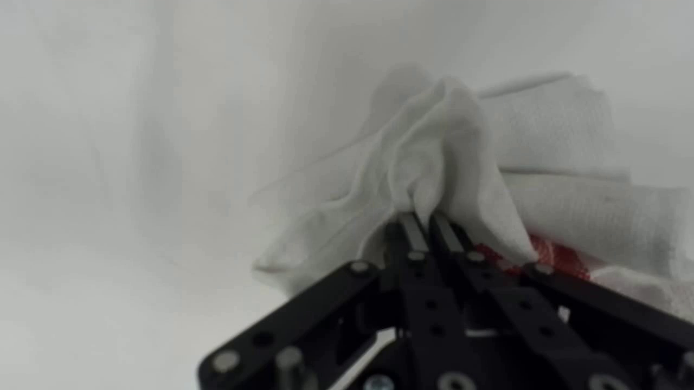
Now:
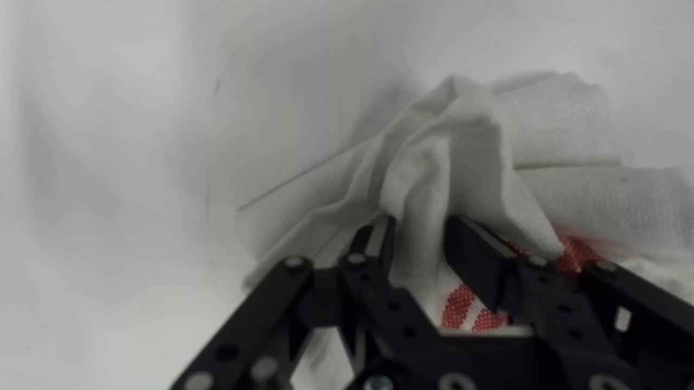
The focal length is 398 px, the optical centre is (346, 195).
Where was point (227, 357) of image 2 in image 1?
on the gripper
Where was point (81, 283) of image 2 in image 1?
out of view
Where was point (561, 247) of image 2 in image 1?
moved
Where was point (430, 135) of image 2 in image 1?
moved
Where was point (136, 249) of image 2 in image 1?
out of view
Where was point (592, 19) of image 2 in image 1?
out of view
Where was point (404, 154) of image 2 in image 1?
moved
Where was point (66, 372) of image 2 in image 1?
out of view
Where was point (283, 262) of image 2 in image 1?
on the gripper
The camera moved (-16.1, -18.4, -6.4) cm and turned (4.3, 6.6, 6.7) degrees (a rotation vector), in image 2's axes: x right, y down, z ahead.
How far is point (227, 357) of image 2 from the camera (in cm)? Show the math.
Same point in image 1: it moves with the camera, so can't triangulate
Depth ≈ 8.5 cm
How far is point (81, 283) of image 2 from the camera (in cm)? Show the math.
Same point in image 1: out of view, so can't triangulate
Depth ≈ 19.0 cm
